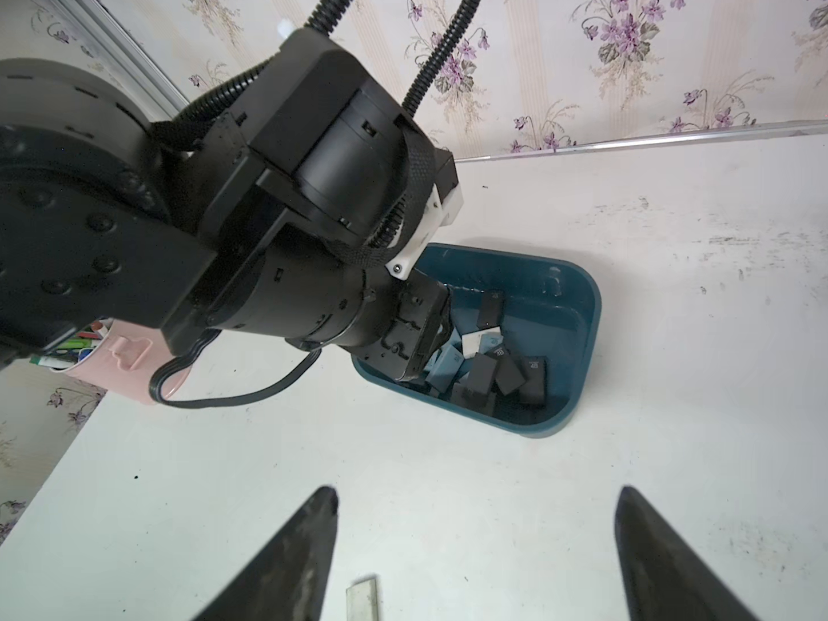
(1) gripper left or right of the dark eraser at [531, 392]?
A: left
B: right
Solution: A: left
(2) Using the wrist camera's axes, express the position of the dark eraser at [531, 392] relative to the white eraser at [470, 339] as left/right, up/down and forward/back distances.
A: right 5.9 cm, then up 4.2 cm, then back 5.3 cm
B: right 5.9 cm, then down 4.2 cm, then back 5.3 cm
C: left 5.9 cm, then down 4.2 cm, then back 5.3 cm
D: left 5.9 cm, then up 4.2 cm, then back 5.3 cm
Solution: B: right 5.9 cm, then down 4.2 cm, then back 5.3 cm
